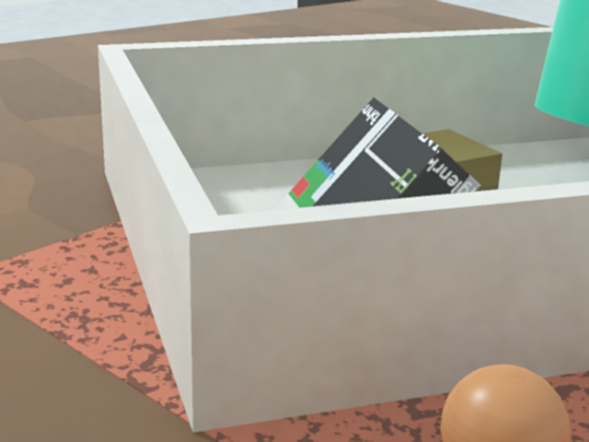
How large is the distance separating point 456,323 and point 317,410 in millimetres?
59

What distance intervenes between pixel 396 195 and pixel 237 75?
0.190m

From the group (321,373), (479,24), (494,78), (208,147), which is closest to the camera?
(321,373)

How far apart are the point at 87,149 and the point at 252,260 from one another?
312 mm

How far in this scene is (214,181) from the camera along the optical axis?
0.537 meters

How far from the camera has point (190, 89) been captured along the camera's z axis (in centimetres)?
53.7

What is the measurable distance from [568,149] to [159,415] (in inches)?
14.51

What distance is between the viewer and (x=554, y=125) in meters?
0.618

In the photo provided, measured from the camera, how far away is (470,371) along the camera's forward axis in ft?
1.155

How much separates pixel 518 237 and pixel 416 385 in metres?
0.066

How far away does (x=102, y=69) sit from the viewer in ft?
1.678

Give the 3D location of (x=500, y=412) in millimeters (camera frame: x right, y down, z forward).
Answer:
(61, 57, 282)

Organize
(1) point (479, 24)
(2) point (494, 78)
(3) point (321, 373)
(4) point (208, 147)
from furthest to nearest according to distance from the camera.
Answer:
(1) point (479, 24), (2) point (494, 78), (4) point (208, 147), (3) point (321, 373)

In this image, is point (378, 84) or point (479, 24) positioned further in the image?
point (479, 24)

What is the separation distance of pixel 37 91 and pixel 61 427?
1.409 ft

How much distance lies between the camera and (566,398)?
35.2cm

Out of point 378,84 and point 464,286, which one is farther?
point 378,84

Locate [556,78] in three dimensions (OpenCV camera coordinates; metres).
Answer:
(0.132, -0.071, 0.477)

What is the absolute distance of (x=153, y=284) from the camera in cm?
39.1

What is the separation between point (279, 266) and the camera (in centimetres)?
31.0

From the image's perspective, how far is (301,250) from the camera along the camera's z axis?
1.019 ft

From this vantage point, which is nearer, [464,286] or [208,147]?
[464,286]

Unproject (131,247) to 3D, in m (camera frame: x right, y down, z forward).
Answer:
(-0.079, 0.013, 0.458)
